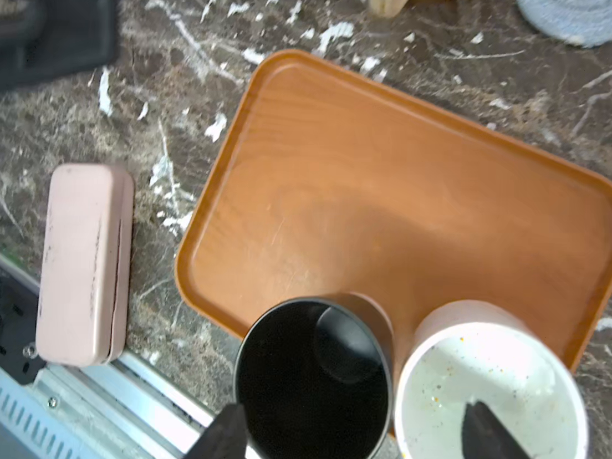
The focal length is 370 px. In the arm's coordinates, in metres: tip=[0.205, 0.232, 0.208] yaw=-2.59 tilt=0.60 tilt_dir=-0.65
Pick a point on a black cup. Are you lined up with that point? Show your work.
Black cup: pixel (311, 384)
Going straight down, the gripper lands at: (409, 306)
Offset right in the image ≈ -0.069 m
Offset up in the image ≈ -0.051 m
Image right, in the arm's axes = (cos(yaw), sin(yaw)) = (cos(-2.59), sin(-2.59)) = (-0.852, -0.524)
Image up, in the arm's axes = (-sin(yaw), cos(yaw)) = (0.524, -0.852)
Move = offset right × image right + offset up × image up = -0.069 × (-0.852, -0.524) + (-0.051) × (0.524, -0.852) = (0.032, 0.080) m
New position = tip + move = (0.205, 0.232) + (0.032, 0.080) = (0.237, 0.312) m
Distance to move = √(0.032² + 0.080²) = 0.086 m
Lined up (within 0.02 m)? 0.086 ≥ 0.02, so no
